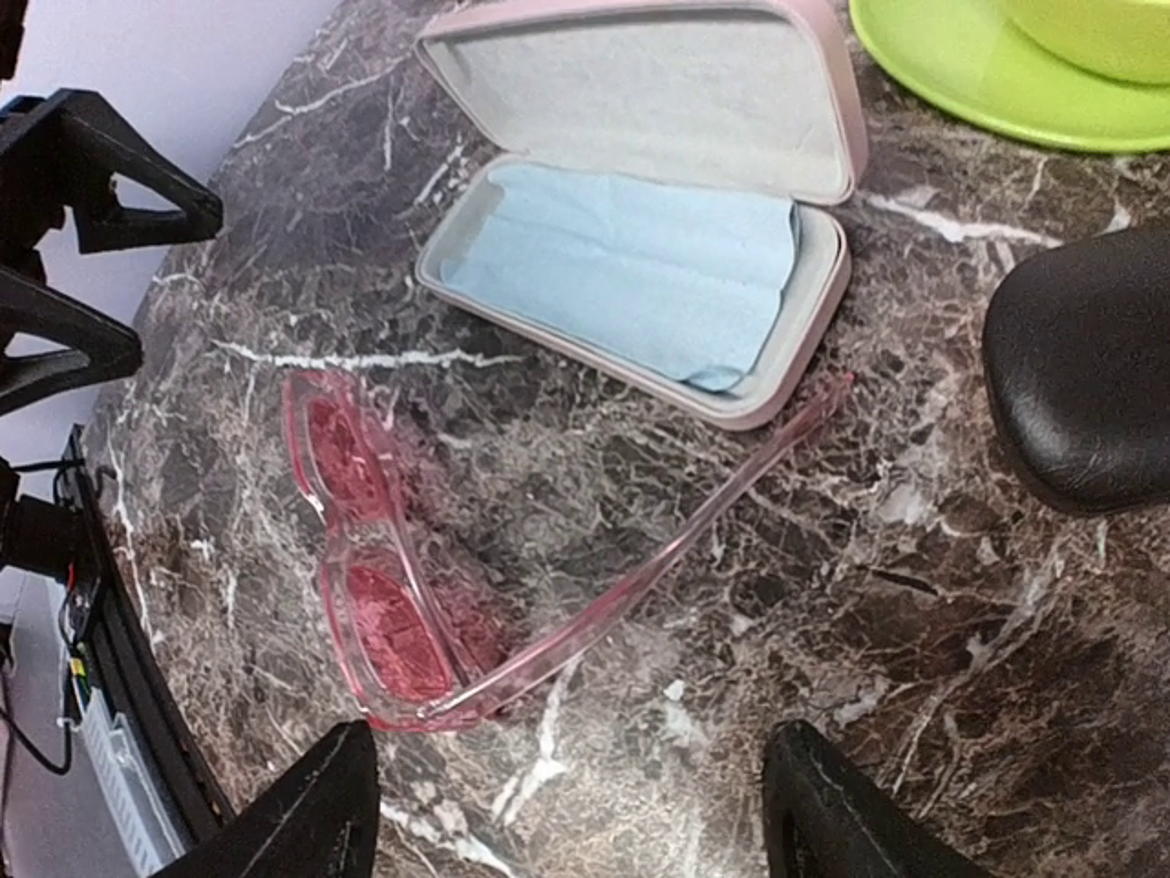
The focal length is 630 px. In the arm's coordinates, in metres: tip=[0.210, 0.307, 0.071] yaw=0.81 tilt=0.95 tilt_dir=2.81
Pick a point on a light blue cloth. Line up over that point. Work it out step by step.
Light blue cloth: pixel (664, 275)
Where the gripper would land: (702, 727)
Gap right in the picture ≈ -0.002 m
Gap up in the picture ≈ 0.135 m
Picture right, in the arm's axes = (cos(yaw), sin(yaw)) = (cos(0.81), sin(0.81)) = (0.689, 0.724)
Picture up, in the arm's axes = (-sin(yaw), cos(yaw)) = (-0.724, 0.689)
Move = gap right × picture right + gap up × picture up = -0.002 × (0.689, 0.724) + 0.135 × (-0.724, 0.689) = (-0.099, 0.092) m
Goal = tip + move = (0.210, 0.307) + (-0.099, 0.092) = (0.111, 0.399) m
Length of the move = √((-0.099)² + 0.092²) = 0.135 m
Already lined up (within 0.02 m)? 0.135 ≥ 0.02, so no
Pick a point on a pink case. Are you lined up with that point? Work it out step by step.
Pink case: pixel (744, 101)
Where the gripper would land: (702, 727)
Gap right in the picture ≈ 0.041 m
Gap up in the picture ≈ 0.161 m
Picture right, in the arm's axes = (cos(yaw), sin(yaw)) = (cos(0.81), sin(0.81)) = (0.689, 0.724)
Picture up, in the arm's axes = (-sin(yaw), cos(yaw)) = (-0.724, 0.689)
Move = gap right × picture right + gap up × picture up = 0.041 × (0.689, 0.724) + 0.161 × (-0.724, 0.689) = (-0.088, 0.141) m
Goal = tip + move = (0.210, 0.307) + (-0.088, 0.141) = (0.122, 0.448) m
Length of the move = √((-0.088)² + 0.141²) = 0.166 m
Lined up (within 0.02 m)? 0.166 ≥ 0.02, so no
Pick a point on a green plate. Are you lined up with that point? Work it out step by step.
Green plate: pixel (957, 53)
Where the gripper would land: (702, 727)
Gap right in the picture ≈ 0.121 m
Gap up in the picture ≈ 0.198 m
Picture right, in the arm's axes = (cos(yaw), sin(yaw)) = (cos(0.81), sin(0.81)) = (0.689, 0.724)
Picture up, in the arm's axes = (-sin(yaw), cos(yaw)) = (-0.724, 0.689)
Move = gap right × picture right + gap up × picture up = 0.121 × (0.689, 0.724) + 0.198 × (-0.724, 0.689) = (-0.060, 0.224) m
Goal = tip + move = (0.210, 0.307) + (-0.060, 0.224) = (0.150, 0.531) m
Length of the move = √((-0.060)² + 0.224²) = 0.232 m
Lined up (within 0.02 m)? 0.232 ≥ 0.02, so no
